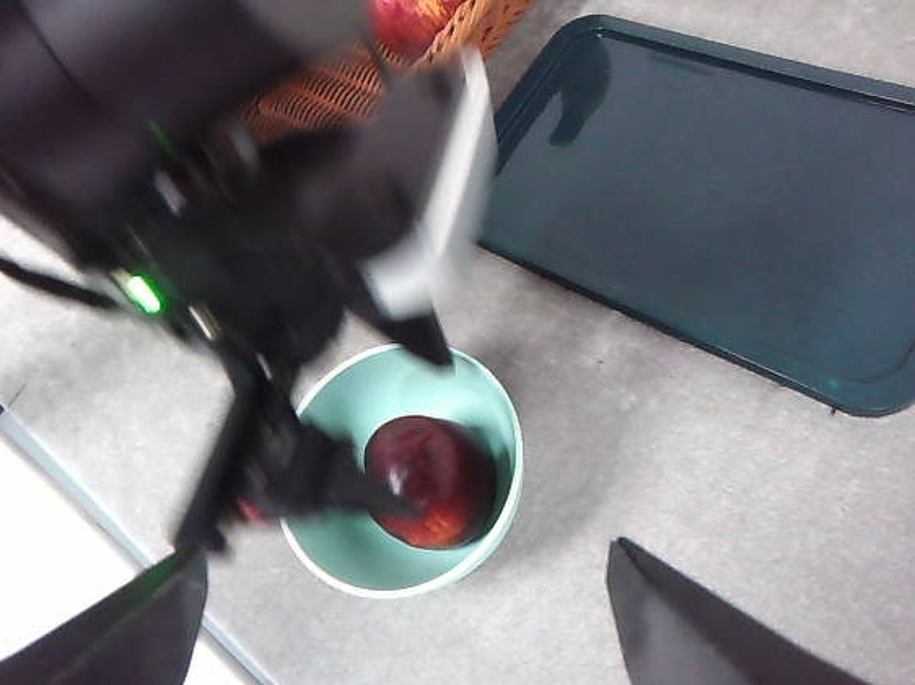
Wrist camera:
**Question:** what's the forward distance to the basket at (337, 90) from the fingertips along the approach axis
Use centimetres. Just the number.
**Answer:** 43.4

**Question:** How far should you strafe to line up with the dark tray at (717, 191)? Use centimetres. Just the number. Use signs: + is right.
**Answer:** 15.9

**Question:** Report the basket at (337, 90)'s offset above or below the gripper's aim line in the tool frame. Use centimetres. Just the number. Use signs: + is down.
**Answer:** -8.0

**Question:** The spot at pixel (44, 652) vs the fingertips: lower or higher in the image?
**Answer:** lower

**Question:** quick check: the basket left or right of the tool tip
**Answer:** left

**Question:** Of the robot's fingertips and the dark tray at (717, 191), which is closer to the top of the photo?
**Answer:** the dark tray at (717, 191)

